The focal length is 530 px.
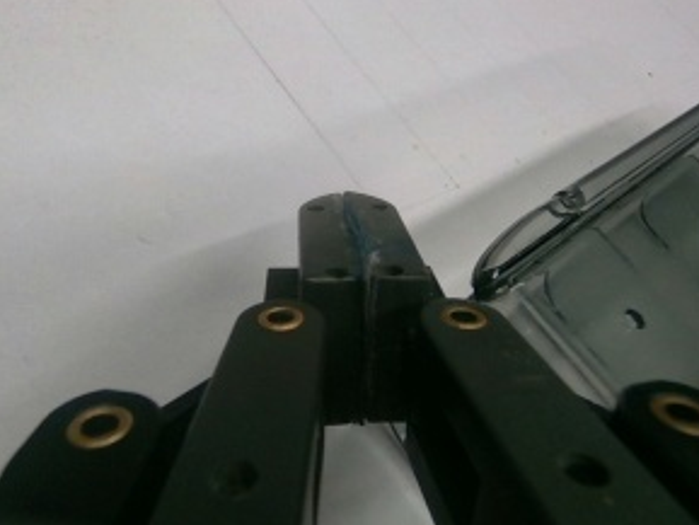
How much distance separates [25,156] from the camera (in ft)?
0.368

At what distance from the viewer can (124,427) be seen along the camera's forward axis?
59 millimetres

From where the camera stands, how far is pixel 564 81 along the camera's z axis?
0.213 metres

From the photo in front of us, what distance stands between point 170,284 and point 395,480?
2.46 inches

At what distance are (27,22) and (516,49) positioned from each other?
0.171 m

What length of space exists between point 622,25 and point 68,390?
280 millimetres

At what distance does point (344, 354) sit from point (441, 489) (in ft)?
0.080

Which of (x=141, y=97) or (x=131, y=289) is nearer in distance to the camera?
(x=131, y=289)

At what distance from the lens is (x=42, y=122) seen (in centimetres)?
11.8

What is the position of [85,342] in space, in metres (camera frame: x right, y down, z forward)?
(-0.051, 0.015, 0.098)

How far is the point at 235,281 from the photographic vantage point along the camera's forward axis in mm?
117

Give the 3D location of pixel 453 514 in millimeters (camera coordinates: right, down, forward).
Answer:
(14, 33, 69)

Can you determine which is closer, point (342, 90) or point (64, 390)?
point (64, 390)

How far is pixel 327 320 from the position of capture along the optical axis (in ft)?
0.273

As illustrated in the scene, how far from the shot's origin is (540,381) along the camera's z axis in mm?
65

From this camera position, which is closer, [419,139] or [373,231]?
[373,231]

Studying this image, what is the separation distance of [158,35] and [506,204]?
11.3cm

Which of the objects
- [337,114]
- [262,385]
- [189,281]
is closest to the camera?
[262,385]

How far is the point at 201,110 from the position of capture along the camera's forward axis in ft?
0.453

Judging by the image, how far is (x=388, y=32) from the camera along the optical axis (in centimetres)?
18.6

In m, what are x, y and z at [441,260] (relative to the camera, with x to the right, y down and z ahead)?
(0.024, -0.001, 0.140)

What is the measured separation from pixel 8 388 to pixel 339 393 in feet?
0.195

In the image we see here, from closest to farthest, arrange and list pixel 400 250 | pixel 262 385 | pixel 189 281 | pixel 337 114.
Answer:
pixel 262 385 → pixel 400 250 → pixel 189 281 → pixel 337 114
